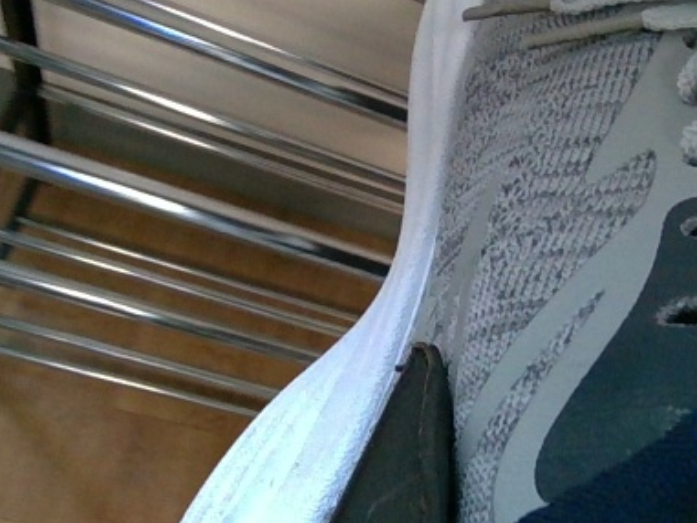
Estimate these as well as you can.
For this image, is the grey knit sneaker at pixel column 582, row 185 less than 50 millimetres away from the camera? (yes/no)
no
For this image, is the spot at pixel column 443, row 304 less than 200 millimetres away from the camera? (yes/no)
yes
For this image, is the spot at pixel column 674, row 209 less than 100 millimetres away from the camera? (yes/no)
yes
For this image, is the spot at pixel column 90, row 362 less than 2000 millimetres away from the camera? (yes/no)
yes
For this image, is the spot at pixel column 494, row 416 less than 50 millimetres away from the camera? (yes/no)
no
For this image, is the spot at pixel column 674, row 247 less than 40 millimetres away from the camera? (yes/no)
no
